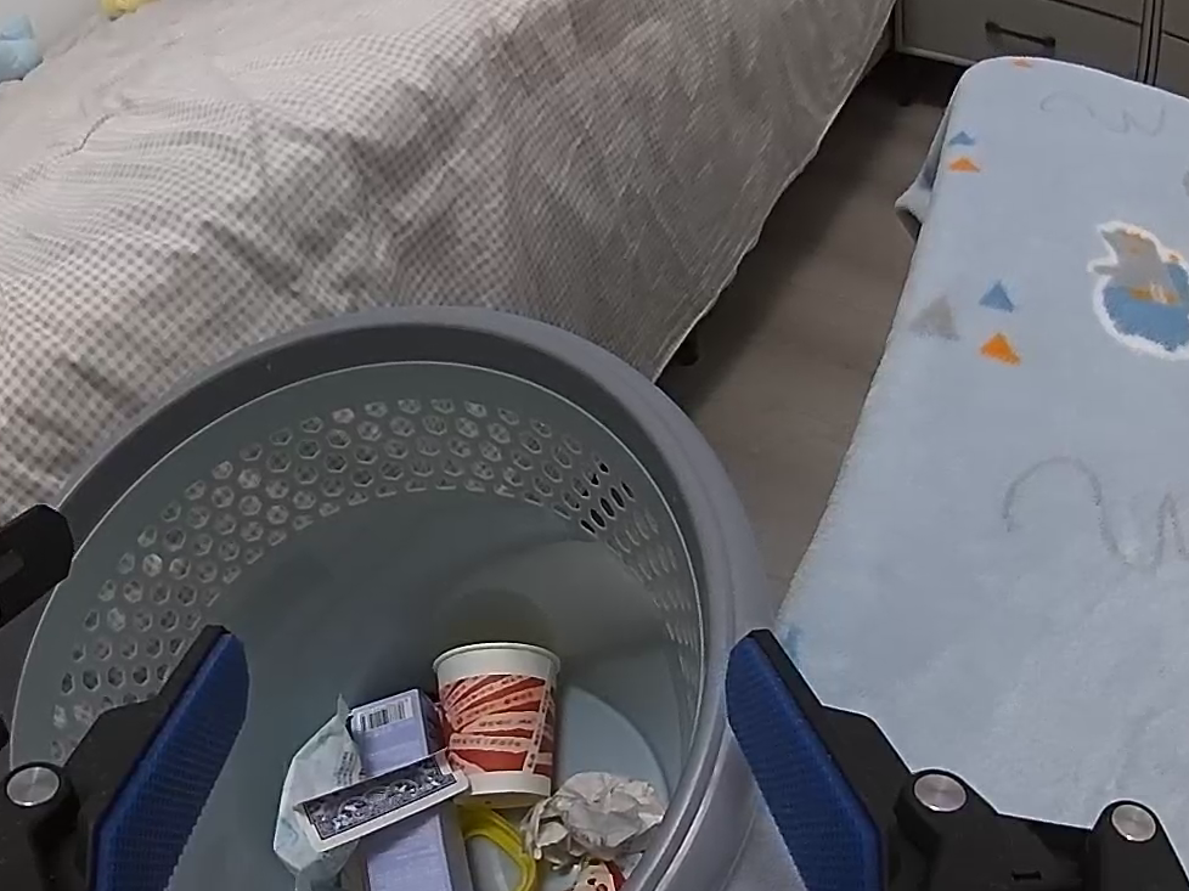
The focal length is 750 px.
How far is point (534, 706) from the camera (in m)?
0.377
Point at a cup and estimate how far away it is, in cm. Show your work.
Pixel: (501, 711)
Endpoints: (443, 724), (556, 724)
Apparent span = 556 − 443 = 113 px
Actual span ≈ 6.0 cm
Depth = focal length × actual span / apparent span = 750 × 6.0 / 113 = 39.8 cm
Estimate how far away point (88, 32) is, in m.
1.234
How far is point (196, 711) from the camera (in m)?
0.095
